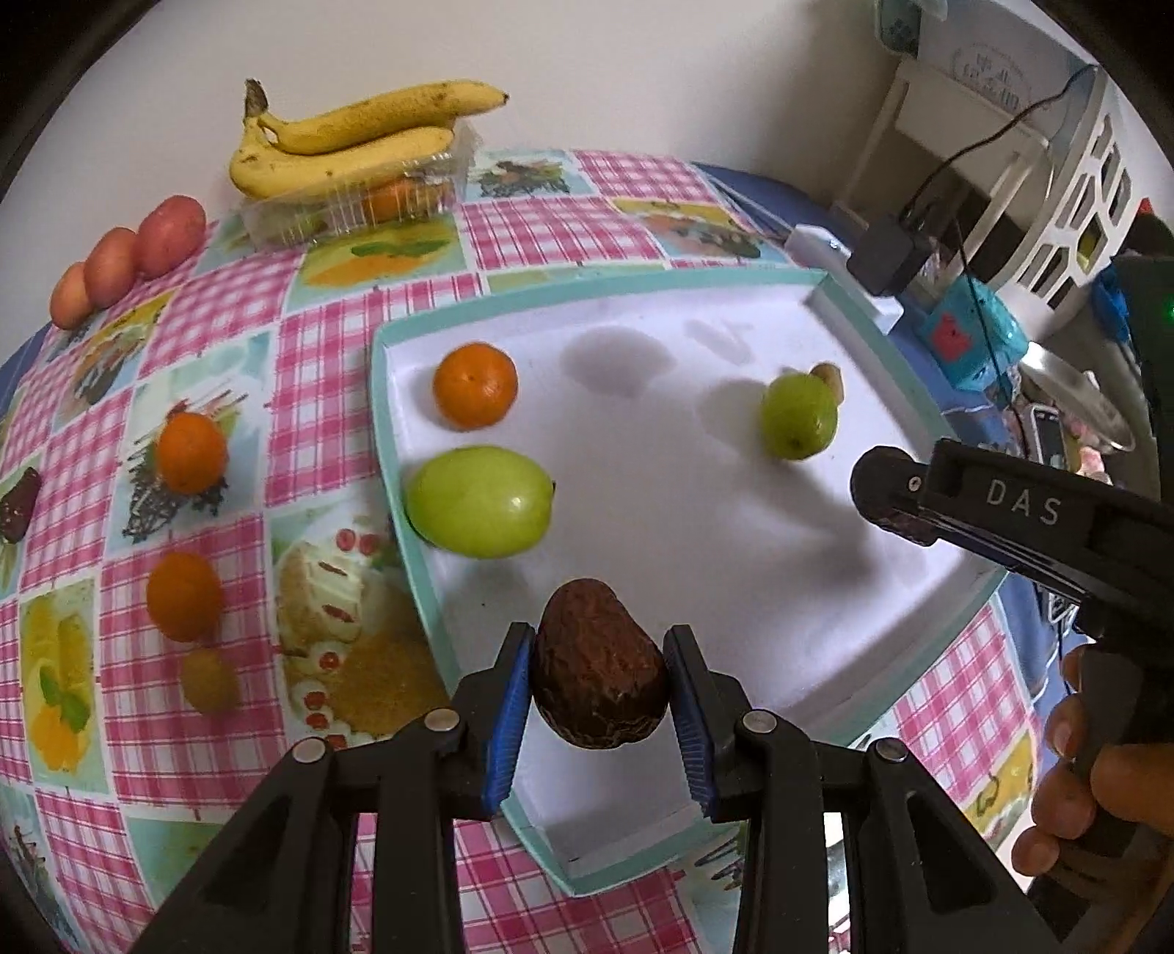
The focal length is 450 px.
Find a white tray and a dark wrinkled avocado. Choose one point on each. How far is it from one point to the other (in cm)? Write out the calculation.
White tray: pixel (685, 526), depth ≈ 18.8 cm
Dark wrinkled avocado: pixel (599, 664), depth ≈ 10.1 cm
Gap in the image plane ≈ 4.8 cm
Depth gap = 18.8 − 10.1 = 8.7 cm
Total distance = √(gap in the image plane² + depth gap²) = √(4.8² + 8.7²) = 9.9 cm
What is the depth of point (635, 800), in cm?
14.0
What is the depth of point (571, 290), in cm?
20.8
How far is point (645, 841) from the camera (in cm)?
12.8
